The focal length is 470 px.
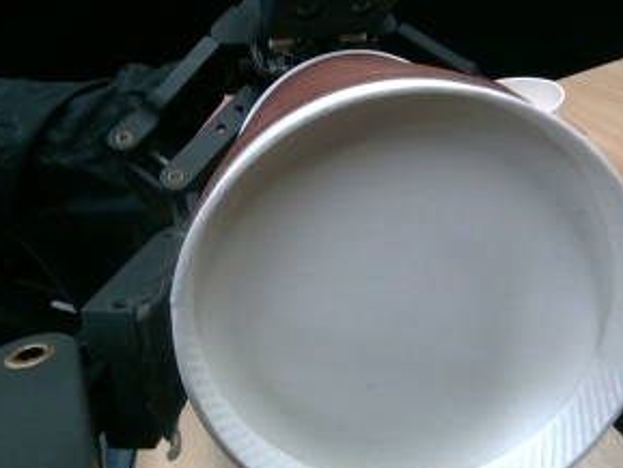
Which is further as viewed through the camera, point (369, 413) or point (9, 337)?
point (9, 337)

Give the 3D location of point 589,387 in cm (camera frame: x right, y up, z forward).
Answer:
(4.4, -2.4, 7.1)

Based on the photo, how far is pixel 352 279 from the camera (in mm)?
69

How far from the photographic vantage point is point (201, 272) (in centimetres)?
6.8

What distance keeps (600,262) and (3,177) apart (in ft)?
1.088

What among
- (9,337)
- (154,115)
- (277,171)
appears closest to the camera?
(277,171)

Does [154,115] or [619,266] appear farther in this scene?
[154,115]

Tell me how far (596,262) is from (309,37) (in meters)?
0.128

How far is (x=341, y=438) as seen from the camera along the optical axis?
0.075 m

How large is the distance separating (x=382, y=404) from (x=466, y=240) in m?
0.029

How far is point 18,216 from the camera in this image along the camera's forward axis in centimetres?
31.6

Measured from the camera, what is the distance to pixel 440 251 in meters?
0.068

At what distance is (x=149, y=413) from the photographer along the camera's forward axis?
0.237 ft

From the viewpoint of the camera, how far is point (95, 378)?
67mm

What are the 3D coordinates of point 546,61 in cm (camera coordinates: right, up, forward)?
(53.0, 38.9, 101.3)

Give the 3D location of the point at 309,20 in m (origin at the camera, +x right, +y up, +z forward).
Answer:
(-0.001, 0.070, 0.152)

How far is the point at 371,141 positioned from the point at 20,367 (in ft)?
0.182

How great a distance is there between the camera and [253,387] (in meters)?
0.073

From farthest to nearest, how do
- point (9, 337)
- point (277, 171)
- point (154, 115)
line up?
point (9, 337), point (154, 115), point (277, 171)

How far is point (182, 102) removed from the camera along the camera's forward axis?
16.7 centimetres

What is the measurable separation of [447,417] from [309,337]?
0.026 metres

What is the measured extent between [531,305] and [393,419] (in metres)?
0.028

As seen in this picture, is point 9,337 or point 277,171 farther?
point 9,337
